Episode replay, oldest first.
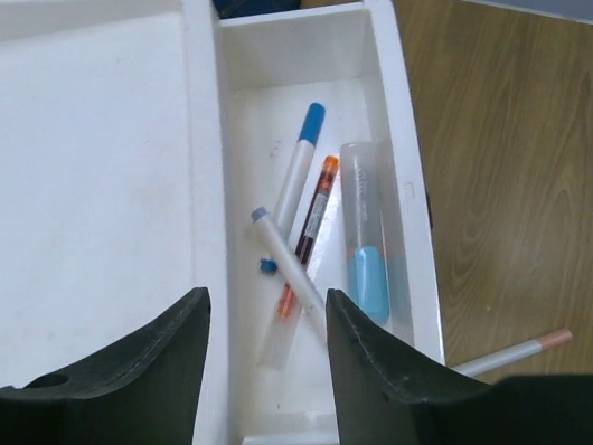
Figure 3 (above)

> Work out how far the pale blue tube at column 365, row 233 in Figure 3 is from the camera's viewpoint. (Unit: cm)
The range from the camera to the pale blue tube at column 365, row 233 in Figure 3 is 27.2 cm.
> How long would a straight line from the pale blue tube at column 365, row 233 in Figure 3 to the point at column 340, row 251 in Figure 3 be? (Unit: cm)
The distance of the pale blue tube at column 365, row 233 in Figure 3 from the point at column 340, row 251 in Figure 3 is about 2.1 cm.
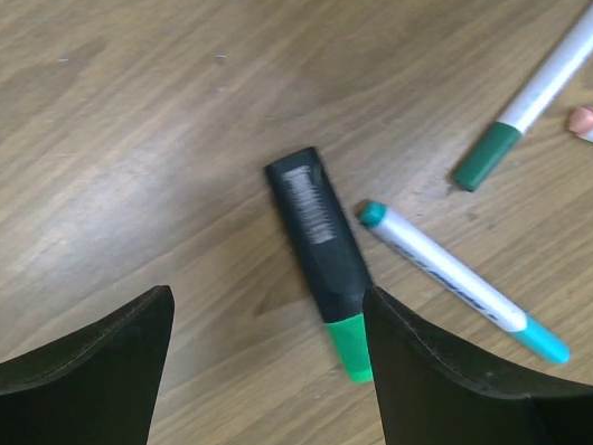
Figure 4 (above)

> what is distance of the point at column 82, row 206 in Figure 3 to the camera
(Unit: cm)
From the lens, the point at column 82, row 206 in Figure 3 is about 22.9 cm away.
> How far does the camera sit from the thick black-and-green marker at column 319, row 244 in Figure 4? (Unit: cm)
The range from the camera to the thick black-and-green marker at column 319, row 244 in Figure 4 is 18.3 cm.
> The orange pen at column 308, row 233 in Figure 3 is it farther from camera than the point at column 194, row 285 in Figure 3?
yep
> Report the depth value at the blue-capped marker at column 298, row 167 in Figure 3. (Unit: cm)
The distance from the camera to the blue-capped marker at column 298, row 167 in Figure 3 is 30.1 cm.
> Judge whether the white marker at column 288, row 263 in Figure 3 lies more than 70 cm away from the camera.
nope
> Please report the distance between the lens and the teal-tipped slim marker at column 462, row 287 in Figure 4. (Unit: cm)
From where the picture was taken, the teal-tipped slim marker at column 462, row 287 in Figure 4 is about 19.9 cm away.
